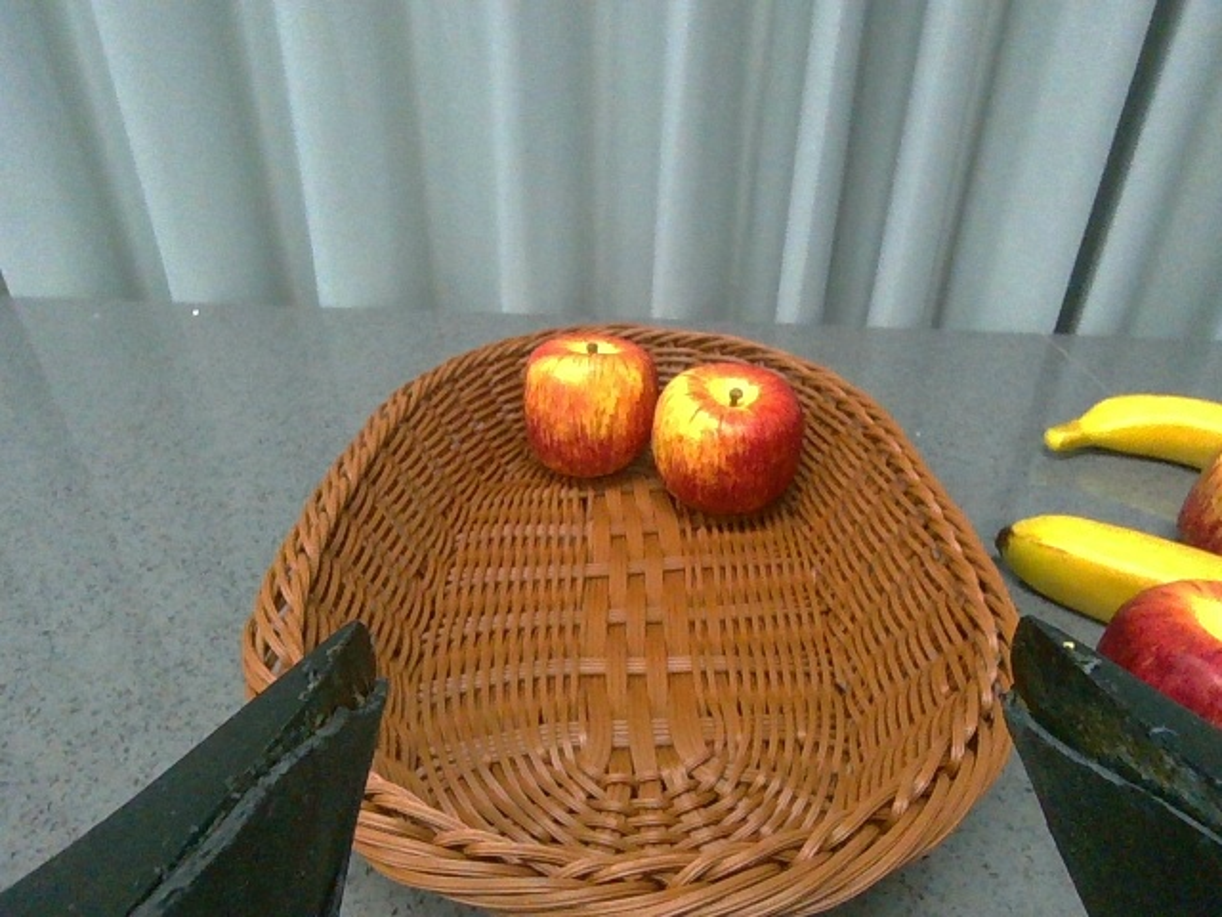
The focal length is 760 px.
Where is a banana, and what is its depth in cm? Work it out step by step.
Position in the image: (1079, 562)
Edges: (1095, 617), (1116, 526)
Size in the image = sqrt((1116 - 1095)^2 + (617 - 526)^2) = 93 px
True size: about 4.1 cm
Distance from the camera = focal length * true size / size in the image = 760 * 4.1 / 93 = 33.5 cm
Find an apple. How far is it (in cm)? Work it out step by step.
Position in the image: (728, 419)
Edges: (728, 363), (728, 512)
Size in the image = 512 - 363 = 149 px
True size: about 7.1 cm
Distance from the camera = focal length * true size / size in the image = 760 * 7.1 / 149 = 36.2 cm
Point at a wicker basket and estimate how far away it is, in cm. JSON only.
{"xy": [659, 707], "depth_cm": 27.0}
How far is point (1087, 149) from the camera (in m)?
0.575
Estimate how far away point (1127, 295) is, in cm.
64.3
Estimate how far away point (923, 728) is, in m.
0.222
